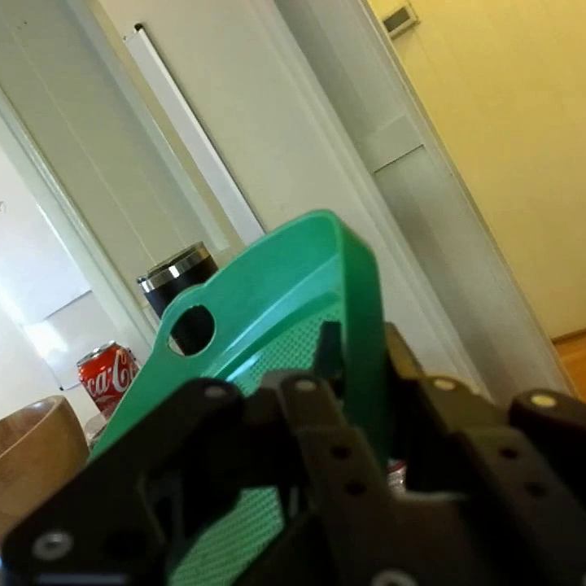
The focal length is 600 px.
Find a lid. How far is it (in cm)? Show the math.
Location: (166, 271)
Edge pixels: (140, 286), (206, 248)
Span in the image = sqrt((206 - 140)^2 + (286 - 248)^2) = 76 px
Actual span ≈ 8.2 cm
Distance = focal length * actual span / span in the image = 600 * 8.2 / 76 = 64.7 cm
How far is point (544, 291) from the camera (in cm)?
198.0
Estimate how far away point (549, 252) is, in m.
1.919
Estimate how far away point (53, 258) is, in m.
2.045
